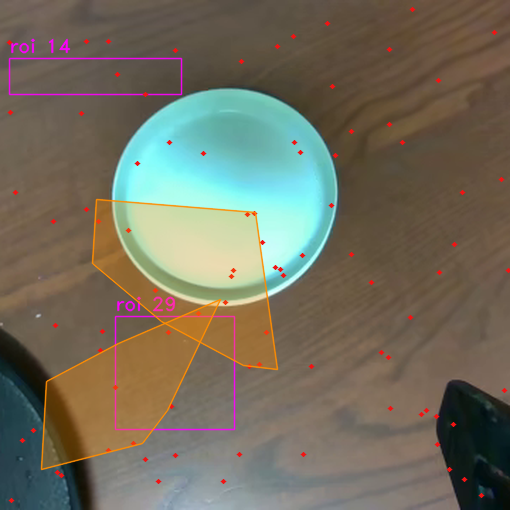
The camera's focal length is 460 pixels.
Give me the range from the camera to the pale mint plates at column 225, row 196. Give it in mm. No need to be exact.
399 millimetres
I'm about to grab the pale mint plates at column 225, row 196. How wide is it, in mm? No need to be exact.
190 millimetres
